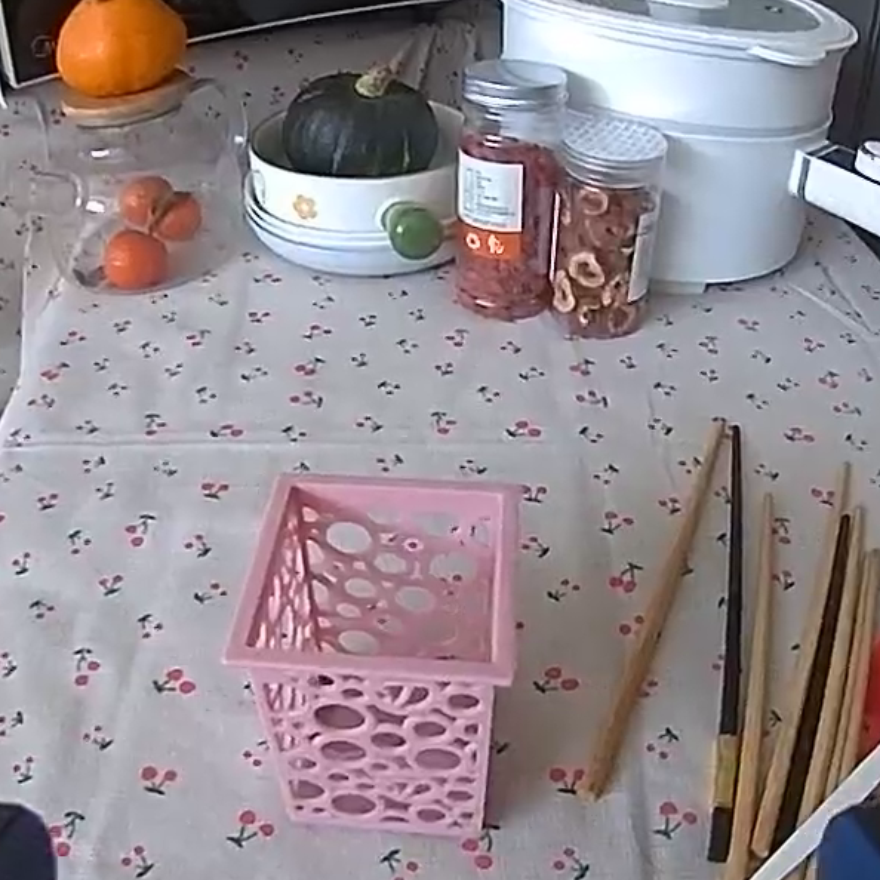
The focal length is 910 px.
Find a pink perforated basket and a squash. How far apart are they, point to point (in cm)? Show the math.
Pink perforated basket: pixel (378, 596), depth ≈ 31.6 cm
Squash: pixel (122, 34), depth ≈ 44.7 cm
Difference across the image ≈ 35.7 cm
Depth difference = 44.7 − 31.6 = 13.1 cm
Total distance = √(difference across the image² + depth difference²) = √(35.7² + 13.1²) = 38.0 cm
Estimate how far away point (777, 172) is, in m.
0.484
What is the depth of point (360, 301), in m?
0.540
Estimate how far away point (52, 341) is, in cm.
51.2
